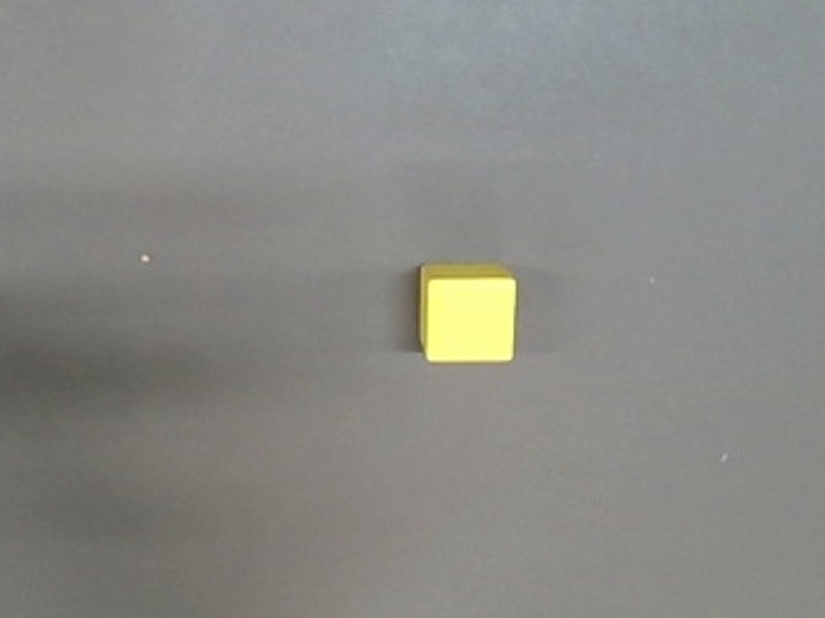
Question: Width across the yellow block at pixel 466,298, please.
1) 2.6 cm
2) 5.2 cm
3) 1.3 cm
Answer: 2

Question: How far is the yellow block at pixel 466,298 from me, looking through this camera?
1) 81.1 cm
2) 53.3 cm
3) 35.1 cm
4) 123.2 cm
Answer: 2

